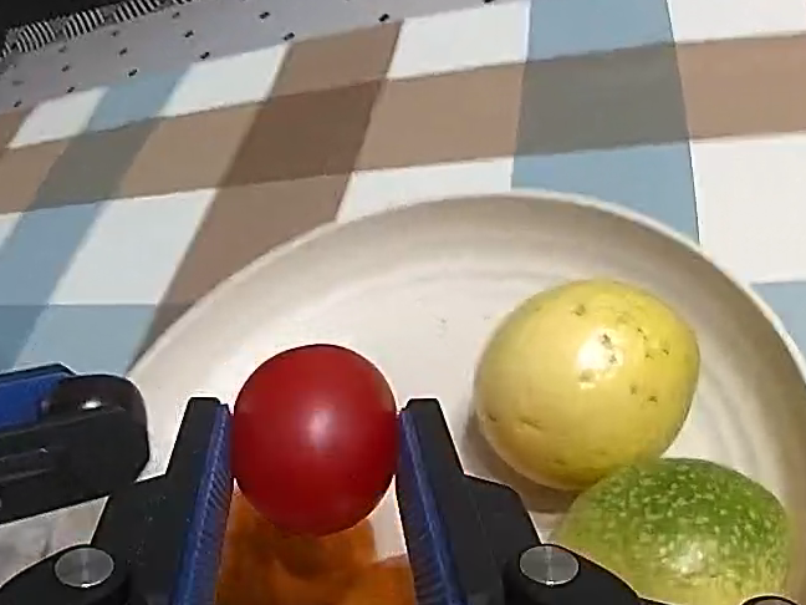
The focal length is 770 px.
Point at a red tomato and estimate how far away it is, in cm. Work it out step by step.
Pixel: (312, 417)
Edge pixels: (314, 345), (314, 534)
Apparent size = 534 - 345 = 189 px
Real size ~ 3.1 cm
Distance = focal length * real size / apparent size = 770 * 3.1 / 189 = 12.6 cm
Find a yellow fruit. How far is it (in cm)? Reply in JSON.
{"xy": [588, 377], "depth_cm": 14.5}
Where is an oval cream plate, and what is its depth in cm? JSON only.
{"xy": [409, 288], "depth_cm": 23.0}
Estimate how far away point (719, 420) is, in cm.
16.2
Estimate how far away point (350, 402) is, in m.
0.12
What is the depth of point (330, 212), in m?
0.29
